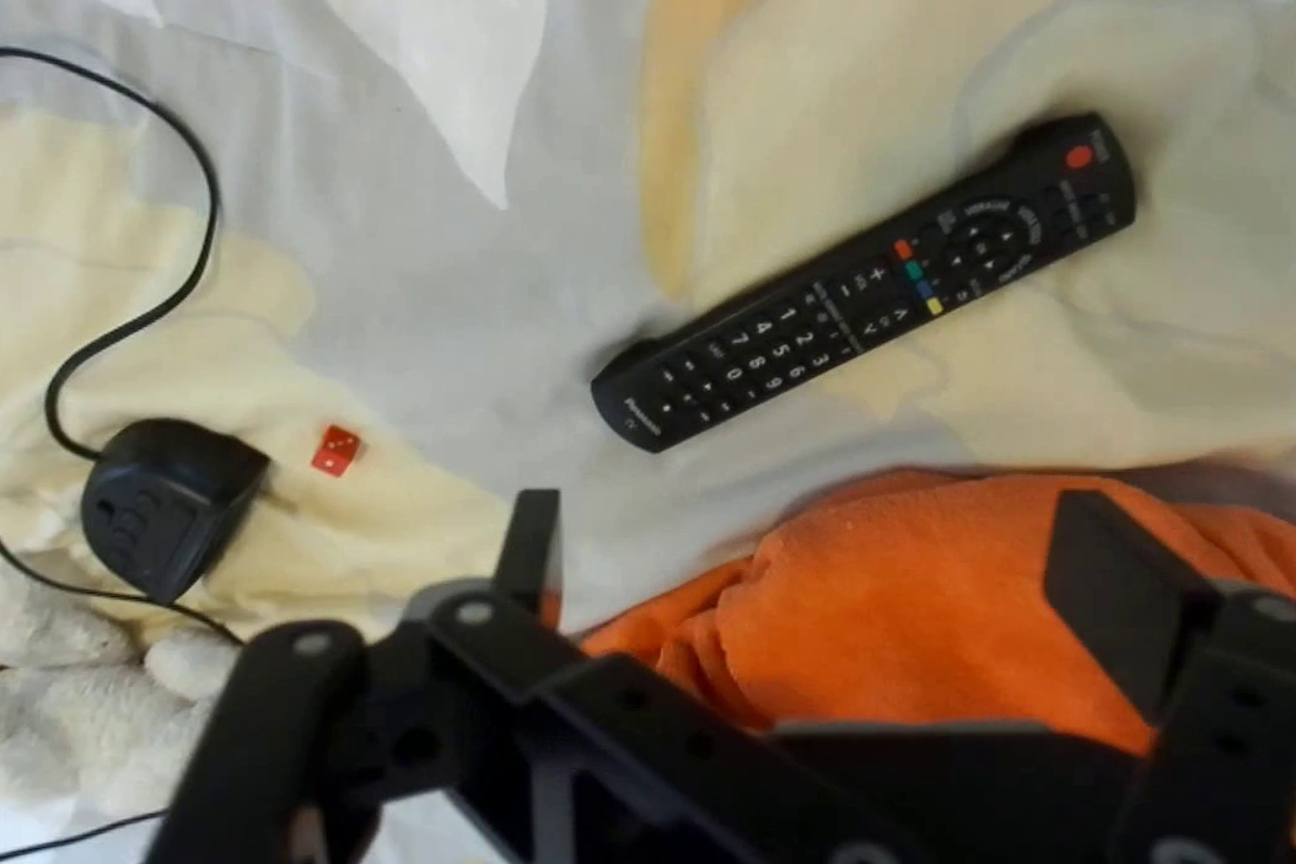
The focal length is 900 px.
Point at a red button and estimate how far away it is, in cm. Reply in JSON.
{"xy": [1080, 156], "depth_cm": 30.1}
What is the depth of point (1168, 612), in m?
0.126
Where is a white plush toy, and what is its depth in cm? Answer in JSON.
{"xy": [69, 730], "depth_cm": 47.5}
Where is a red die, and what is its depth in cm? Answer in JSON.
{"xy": [335, 450], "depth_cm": 40.7}
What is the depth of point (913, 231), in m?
0.321
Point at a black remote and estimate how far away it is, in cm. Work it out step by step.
Pixel: (865, 285)
Endpoints: (599, 410), (1125, 155)
Size in pixels = sqrt((1125 - 599)**2 + (410 - 155)**2) = 585 px
Real size ~ 21.0 cm
Depth = focal length * real size / size in pixels = 900 * 21.0 / 585 = 32.3 cm
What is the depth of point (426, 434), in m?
0.405
